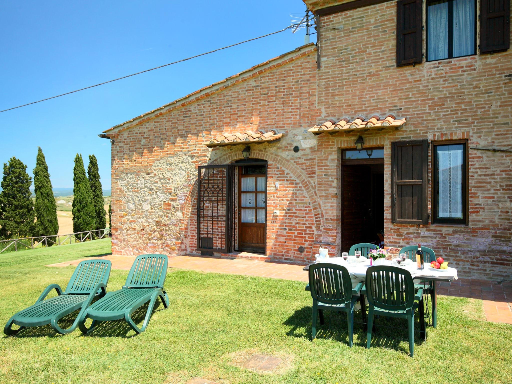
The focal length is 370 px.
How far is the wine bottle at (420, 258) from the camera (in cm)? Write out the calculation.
Opposite edges: (419, 243), (420, 270)
Physical size ≈ 32.1 cm
Apparent size = √((420 - 419)² + (270 - 243)²) = 27 px
Depth = focal length · physical size / apparent size = 370 · 32.1 / 27 = 439.9 cm
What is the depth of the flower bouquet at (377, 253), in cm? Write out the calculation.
Opposite edges: (368, 254), (386, 254)
Physical size ≈ 24.6 cm
Apparent size = 386 - 368 = 18 px
Depth = focal length · physical size / apparent size = 370 · 24.6 / 18 = 505.7 cm
